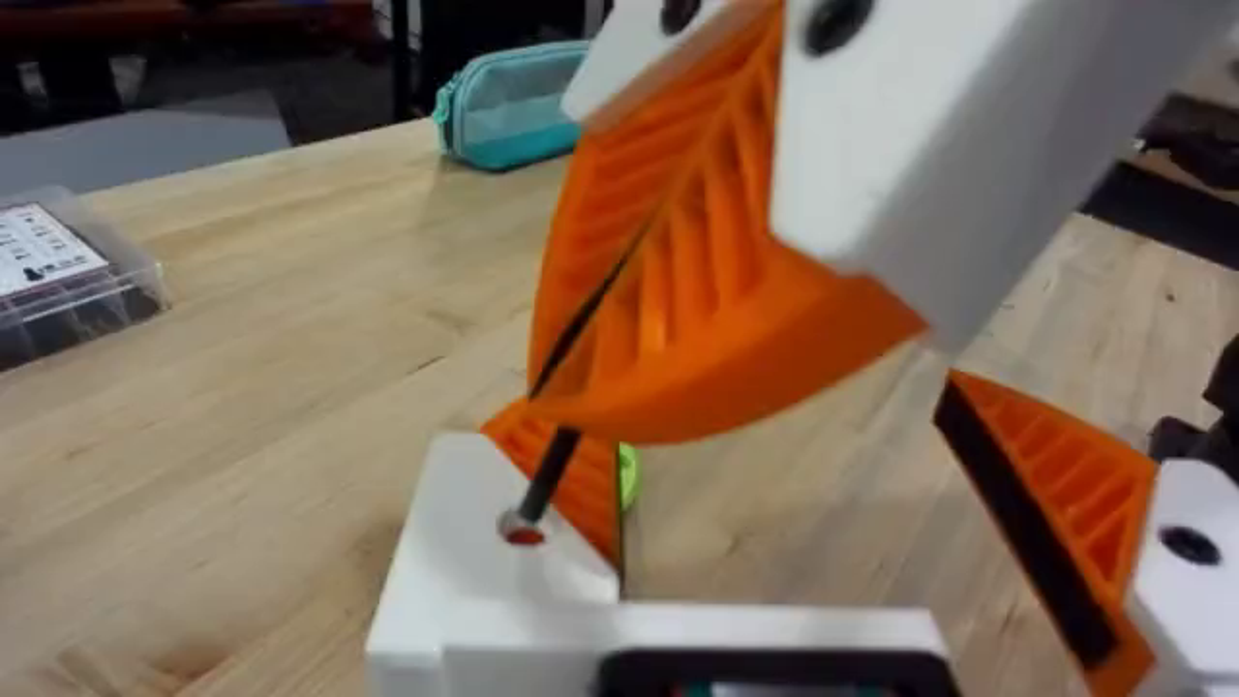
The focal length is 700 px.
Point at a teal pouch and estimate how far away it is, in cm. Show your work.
Location: (508, 101)
Opposite edges: (505, 49), (526, 165)
Size in the image = √((526 - 505)² + (165 - 49)²) = 118 px
Physical size ≈ 10.5 cm
Distance = focal length × physical size / size in the image = 700 × 10.5 / 118 = 62.3 cm
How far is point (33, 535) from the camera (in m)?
0.30
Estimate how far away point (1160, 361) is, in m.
0.57
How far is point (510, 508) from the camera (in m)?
0.12
